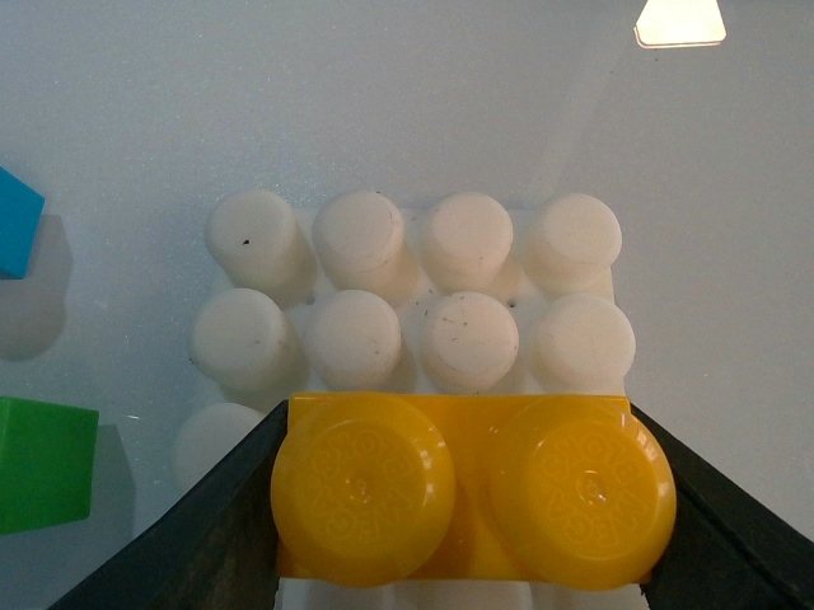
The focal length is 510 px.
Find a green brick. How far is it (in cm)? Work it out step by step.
Location: (46, 439)
Edges: (49, 403), (49, 525)
Span in pixels = 525 - 403 = 122 px
Real span ≈ 3.0 cm
Distance = focal length * real span / span in pixels = 510 * 3.0 / 122 = 12.5 cm
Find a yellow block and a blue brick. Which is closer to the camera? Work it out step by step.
Yellow block: at (496, 488), depth ≈ 7.3 cm
Blue brick: at (20, 203), depth ≈ 16.4 cm
Compare the depths: 7.3 < 16.4
Closer to the camera: yellow block
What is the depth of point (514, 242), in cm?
15.3
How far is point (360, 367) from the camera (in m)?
0.13
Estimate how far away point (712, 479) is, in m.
0.08
